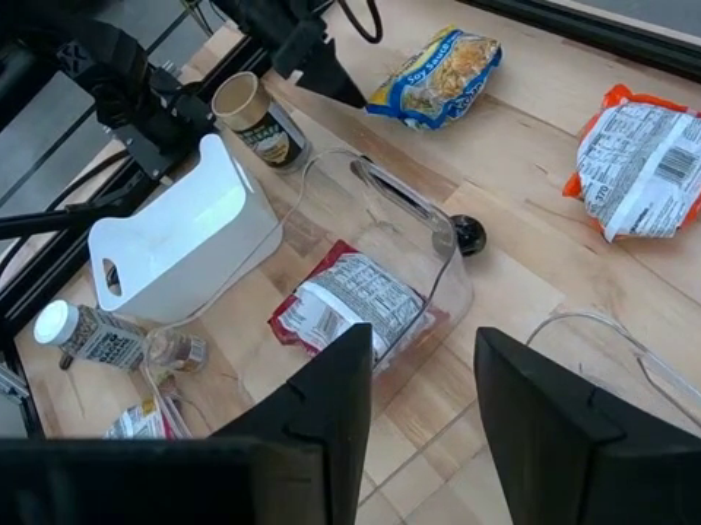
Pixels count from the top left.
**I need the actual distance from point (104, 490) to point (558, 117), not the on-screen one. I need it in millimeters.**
Estimated: 496 millimeters.

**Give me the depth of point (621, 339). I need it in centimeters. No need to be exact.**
That's 35 centimeters.

